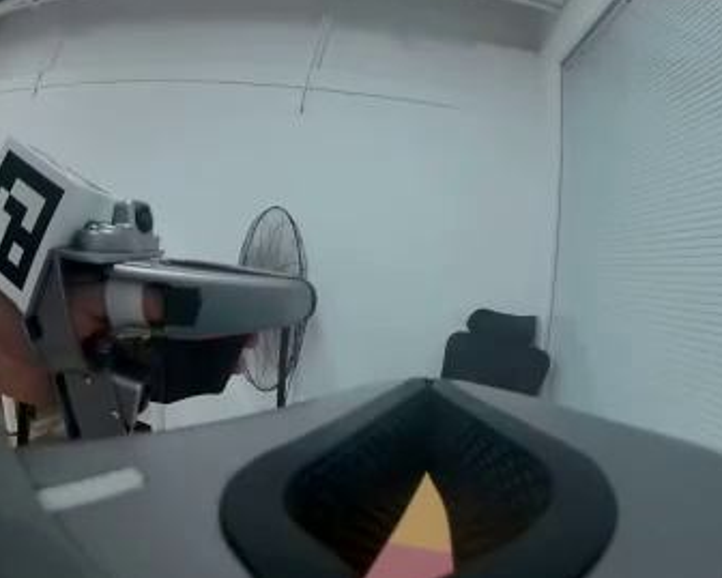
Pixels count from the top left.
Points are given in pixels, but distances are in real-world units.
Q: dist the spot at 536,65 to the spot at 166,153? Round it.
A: 2.3m
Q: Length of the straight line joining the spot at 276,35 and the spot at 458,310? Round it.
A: 2.0m
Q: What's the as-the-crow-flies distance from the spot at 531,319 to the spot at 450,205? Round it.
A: 0.7m
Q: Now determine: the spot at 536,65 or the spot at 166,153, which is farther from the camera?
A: the spot at 166,153
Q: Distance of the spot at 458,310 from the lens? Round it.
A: 1.6m
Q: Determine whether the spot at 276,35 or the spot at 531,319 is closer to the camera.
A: the spot at 531,319
